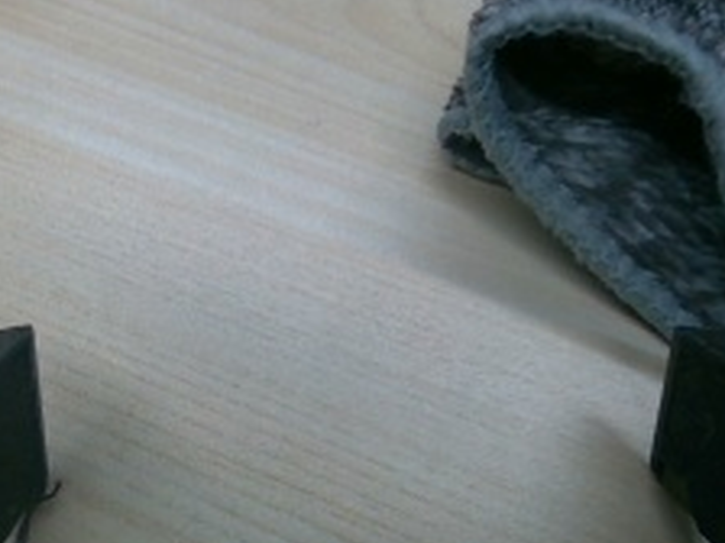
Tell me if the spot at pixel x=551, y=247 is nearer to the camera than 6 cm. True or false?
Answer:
False
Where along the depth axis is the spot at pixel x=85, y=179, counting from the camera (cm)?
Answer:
12.3 cm
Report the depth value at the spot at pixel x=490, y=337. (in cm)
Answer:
11.4 cm
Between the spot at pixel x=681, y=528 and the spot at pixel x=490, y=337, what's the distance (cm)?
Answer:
3.7 cm
